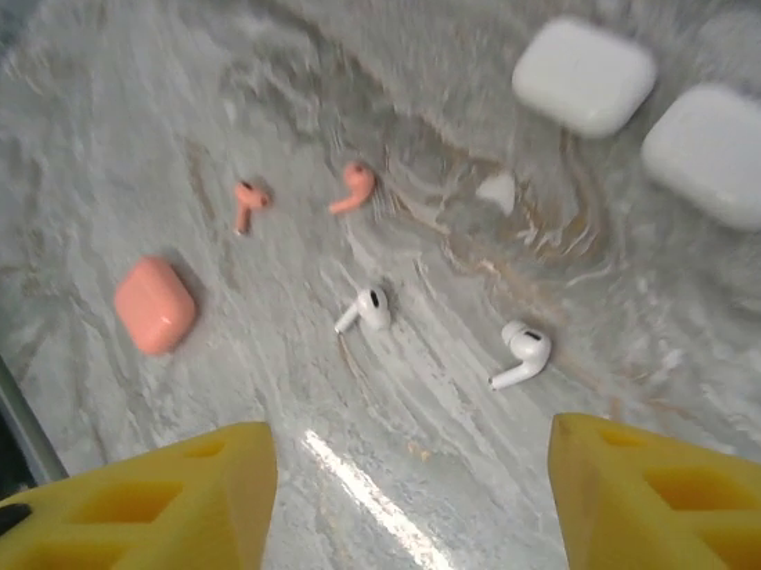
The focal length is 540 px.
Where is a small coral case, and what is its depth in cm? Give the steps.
Position in the image: (154, 303)
Endpoints: (123, 324), (186, 286)
Span in the image = √((186 - 123)² + (324 - 286)²) = 74 px
Physical span ≈ 4.5 cm
Distance = focal length × physical span / span in the image = 540 × 4.5 / 74 = 32.8 cm
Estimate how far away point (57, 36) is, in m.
0.493
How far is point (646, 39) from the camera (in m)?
0.248
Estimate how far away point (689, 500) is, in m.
0.072
